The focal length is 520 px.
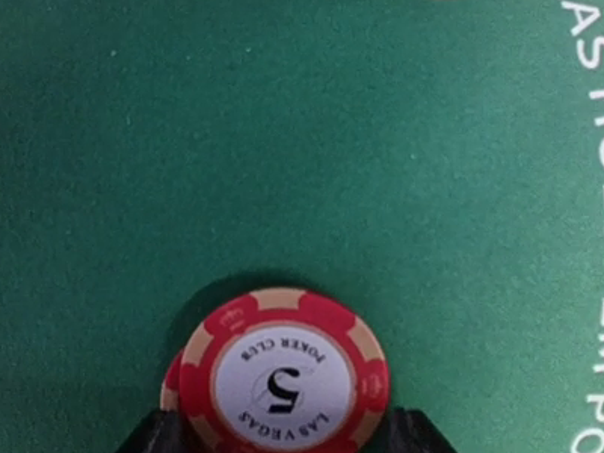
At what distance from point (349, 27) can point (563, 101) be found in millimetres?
50

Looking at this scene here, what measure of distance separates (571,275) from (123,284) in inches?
3.76

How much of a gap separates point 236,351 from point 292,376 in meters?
0.01

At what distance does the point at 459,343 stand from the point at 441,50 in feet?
0.20

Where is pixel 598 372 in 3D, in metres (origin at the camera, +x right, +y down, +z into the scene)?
(0.070, 0.036, 0.106)

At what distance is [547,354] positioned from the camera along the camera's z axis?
105 mm

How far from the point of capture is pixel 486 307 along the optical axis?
0.338ft

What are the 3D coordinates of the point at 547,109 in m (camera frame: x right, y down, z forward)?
(0.054, -0.024, 0.101)

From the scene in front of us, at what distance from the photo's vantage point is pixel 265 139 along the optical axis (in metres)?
0.10

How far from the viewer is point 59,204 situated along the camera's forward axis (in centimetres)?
9.7

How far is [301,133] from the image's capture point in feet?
0.33

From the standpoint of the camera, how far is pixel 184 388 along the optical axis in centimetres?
9.5

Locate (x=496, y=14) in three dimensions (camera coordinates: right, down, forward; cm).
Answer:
(4.2, -4.5, 9.9)

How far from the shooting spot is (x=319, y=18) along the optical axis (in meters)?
0.10

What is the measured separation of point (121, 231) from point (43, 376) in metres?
0.04

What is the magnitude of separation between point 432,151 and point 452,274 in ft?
0.08

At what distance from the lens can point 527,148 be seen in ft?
0.33

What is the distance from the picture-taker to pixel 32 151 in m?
0.10
